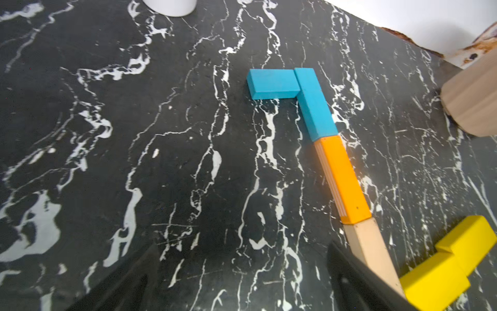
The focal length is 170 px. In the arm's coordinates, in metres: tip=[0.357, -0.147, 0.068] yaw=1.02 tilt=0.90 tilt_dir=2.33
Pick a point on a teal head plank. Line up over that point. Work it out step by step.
Teal head plank: pixel (271, 83)
Where the gripper would land: (222, 241)
Error right in the picture: about 0.048 m
Error up in the picture: about 0.154 m
Picture right, in the arm's axes = (cos(yaw), sin(yaw)) = (cos(1.02), sin(1.02)) = (0.523, 0.852)
Picture up, in the arm's axes = (-sin(yaw), cos(yaw)) = (-0.852, 0.523)
Move = error right * picture right + error up * picture up = 0.048 * (0.523, 0.852) + 0.154 * (-0.852, 0.523) = (-0.106, 0.121) m
Goal = tip + move = (0.357, -0.147) + (-0.106, 0.121) = (0.251, -0.026) m
Distance to move = sqrt((-0.106)^2 + 0.121^2) = 0.161 m
Lined up before the move (within 0.02 m)? 0.161 >= 0.02, so no
